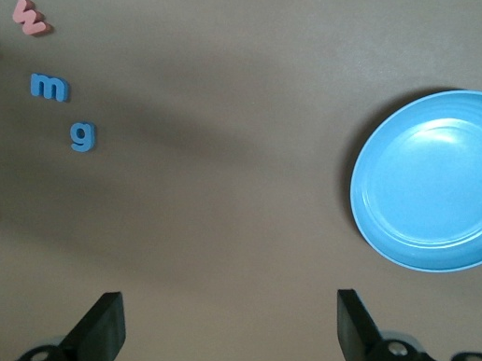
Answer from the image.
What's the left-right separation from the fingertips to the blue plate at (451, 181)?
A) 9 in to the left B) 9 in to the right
B
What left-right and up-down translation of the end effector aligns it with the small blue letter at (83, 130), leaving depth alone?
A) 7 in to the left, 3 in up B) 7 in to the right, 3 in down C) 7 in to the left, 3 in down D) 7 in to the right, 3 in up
A
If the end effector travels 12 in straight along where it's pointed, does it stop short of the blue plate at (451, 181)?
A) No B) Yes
A
